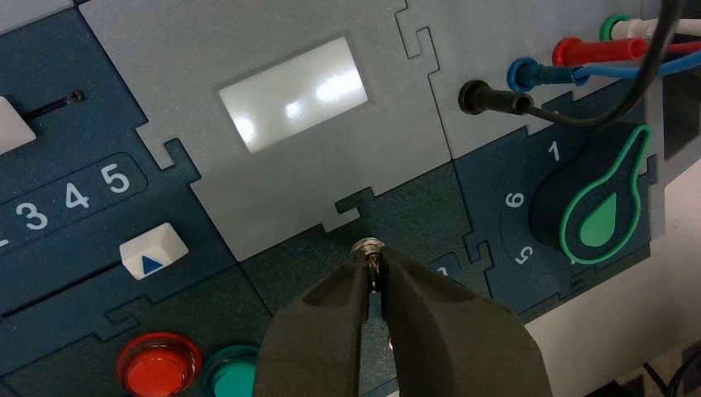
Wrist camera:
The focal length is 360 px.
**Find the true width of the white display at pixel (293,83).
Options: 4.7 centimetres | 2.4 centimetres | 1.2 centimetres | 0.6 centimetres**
2.4 centimetres

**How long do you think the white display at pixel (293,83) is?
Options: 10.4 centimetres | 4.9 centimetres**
4.9 centimetres

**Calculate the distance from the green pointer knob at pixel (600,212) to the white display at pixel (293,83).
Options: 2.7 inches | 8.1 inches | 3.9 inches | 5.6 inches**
5.6 inches

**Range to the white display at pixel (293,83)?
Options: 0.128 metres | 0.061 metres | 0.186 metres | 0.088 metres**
0.128 metres

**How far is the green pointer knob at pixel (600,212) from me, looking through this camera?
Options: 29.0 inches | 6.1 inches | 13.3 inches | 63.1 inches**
6.1 inches

